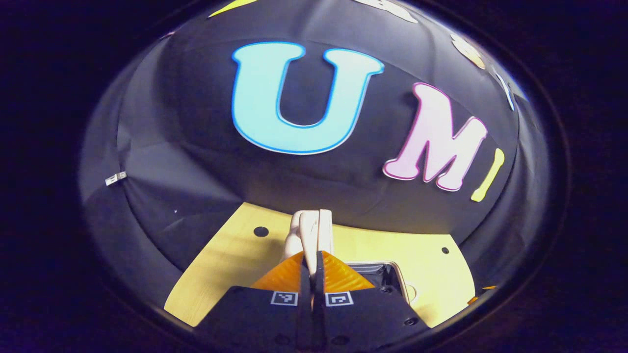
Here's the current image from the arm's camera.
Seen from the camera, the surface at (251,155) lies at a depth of 405 mm.
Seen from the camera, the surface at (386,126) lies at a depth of 306 mm.
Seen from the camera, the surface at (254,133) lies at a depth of 349 mm.
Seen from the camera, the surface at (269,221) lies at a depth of 567 mm.
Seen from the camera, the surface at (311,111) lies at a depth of 307 mm.
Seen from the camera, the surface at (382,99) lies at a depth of 265 mm.
